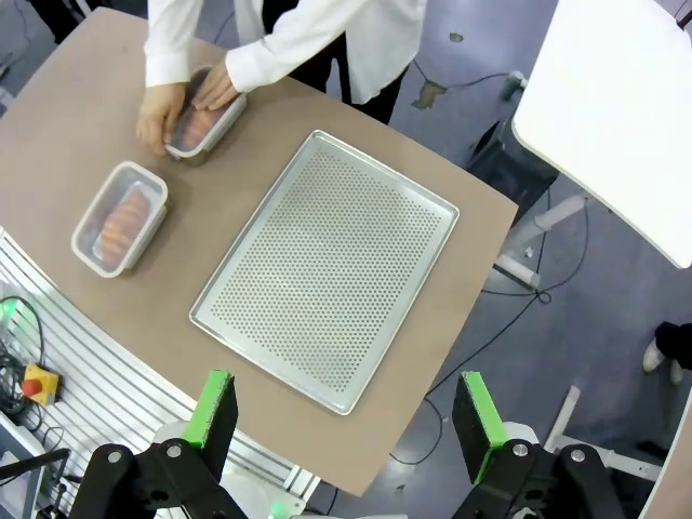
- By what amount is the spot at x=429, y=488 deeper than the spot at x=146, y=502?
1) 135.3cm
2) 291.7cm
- 1)
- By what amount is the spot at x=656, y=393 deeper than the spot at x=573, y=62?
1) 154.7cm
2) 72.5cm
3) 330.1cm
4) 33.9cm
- 2)
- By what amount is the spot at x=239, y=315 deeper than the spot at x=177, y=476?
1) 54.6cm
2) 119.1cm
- 1)
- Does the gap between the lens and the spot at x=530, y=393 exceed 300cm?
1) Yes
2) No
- 2)
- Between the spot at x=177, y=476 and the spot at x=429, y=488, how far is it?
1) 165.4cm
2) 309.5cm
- 1)
